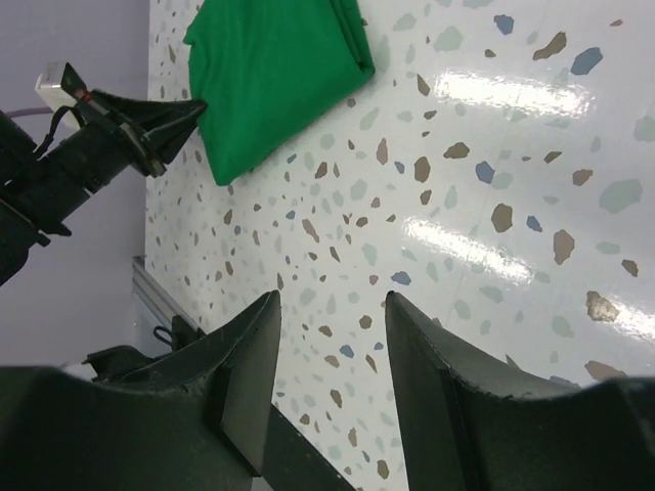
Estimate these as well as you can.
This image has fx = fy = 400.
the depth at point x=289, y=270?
435 millimetres.
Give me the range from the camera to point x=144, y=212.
738 millimetres.
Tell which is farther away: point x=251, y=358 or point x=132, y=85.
Point x=132, y=85.
